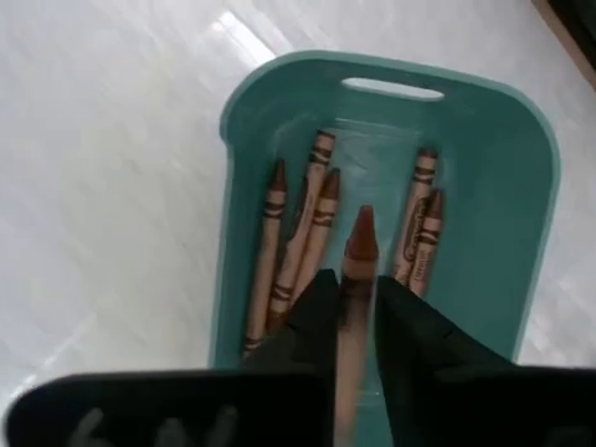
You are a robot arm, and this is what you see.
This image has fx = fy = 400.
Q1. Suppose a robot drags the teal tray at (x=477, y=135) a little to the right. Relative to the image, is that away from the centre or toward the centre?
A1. away from the centre

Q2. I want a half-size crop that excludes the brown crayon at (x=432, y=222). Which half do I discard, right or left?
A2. right

